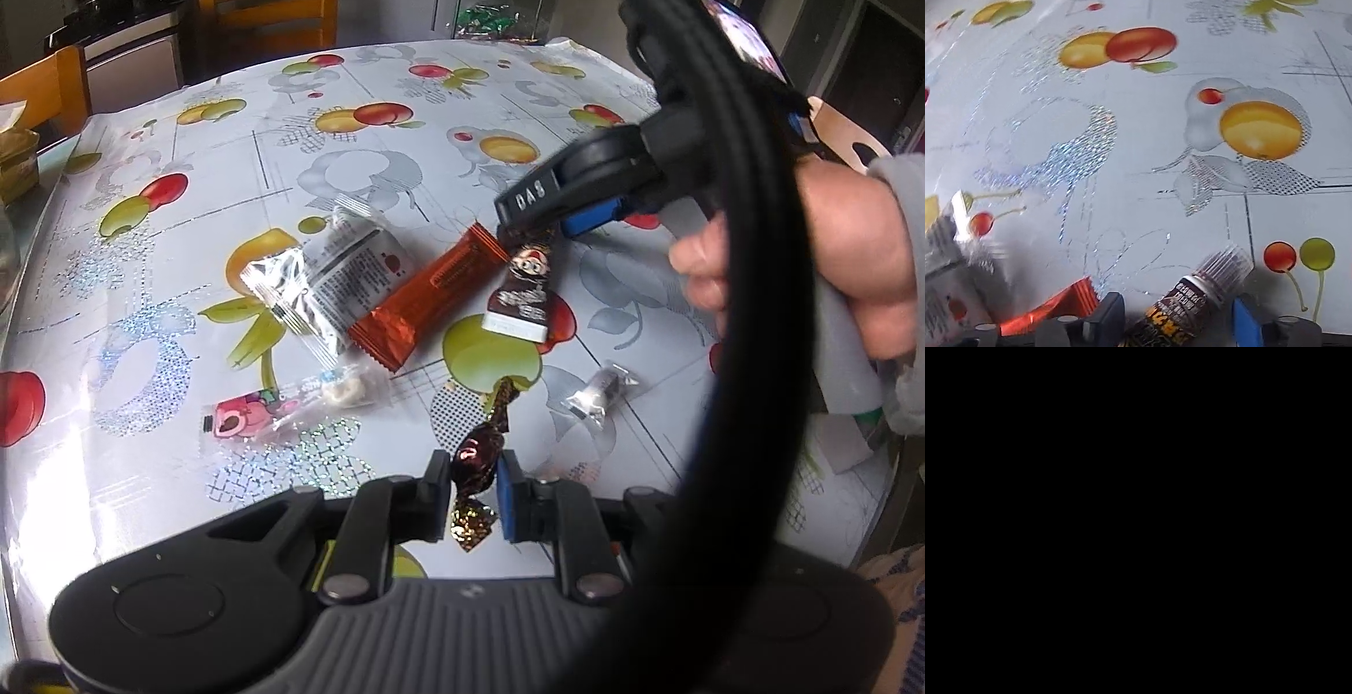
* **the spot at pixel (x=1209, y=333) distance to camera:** 156 mm
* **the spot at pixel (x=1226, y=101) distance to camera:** 249 mm
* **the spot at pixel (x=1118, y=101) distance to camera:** 263 mm
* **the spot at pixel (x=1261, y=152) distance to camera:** 217 mm
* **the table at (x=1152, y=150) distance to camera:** 229 mm
